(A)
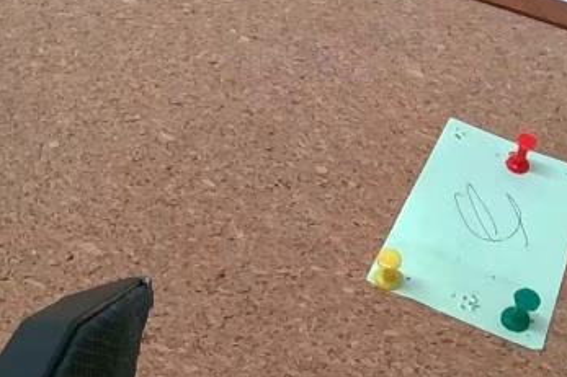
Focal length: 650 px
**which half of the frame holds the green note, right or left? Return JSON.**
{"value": "right"}

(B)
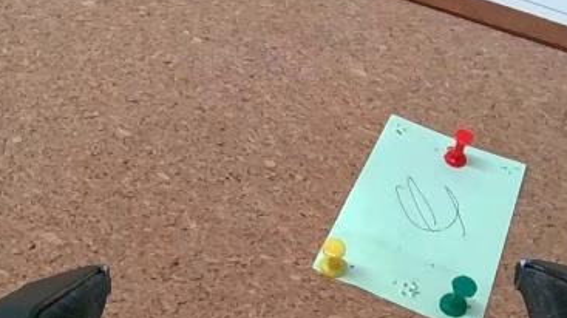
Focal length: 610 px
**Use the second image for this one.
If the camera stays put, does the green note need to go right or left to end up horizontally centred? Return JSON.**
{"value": "left"}

